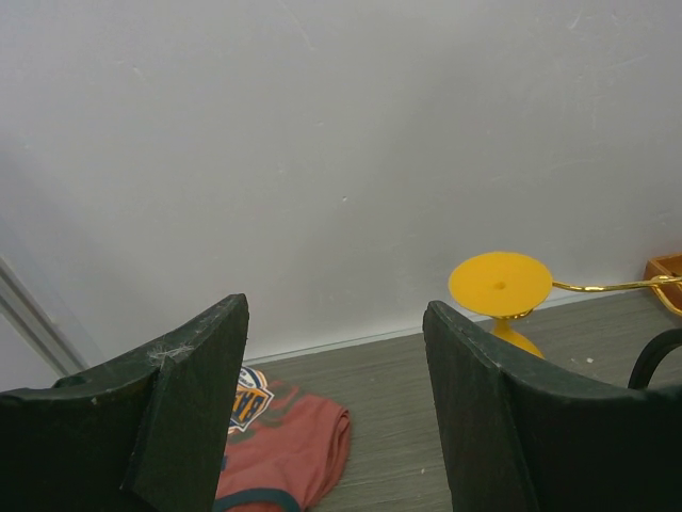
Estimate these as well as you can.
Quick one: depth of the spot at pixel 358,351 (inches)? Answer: About 25.0 inches.
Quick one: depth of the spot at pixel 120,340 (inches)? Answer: About 25.9 inches.
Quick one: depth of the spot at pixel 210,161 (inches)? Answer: About 19.9 inches.
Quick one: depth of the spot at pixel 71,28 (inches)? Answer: About 16.7 inches.
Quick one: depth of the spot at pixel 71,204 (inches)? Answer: About 20.8 inches.
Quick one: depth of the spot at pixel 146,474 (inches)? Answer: About 2.9 inches.
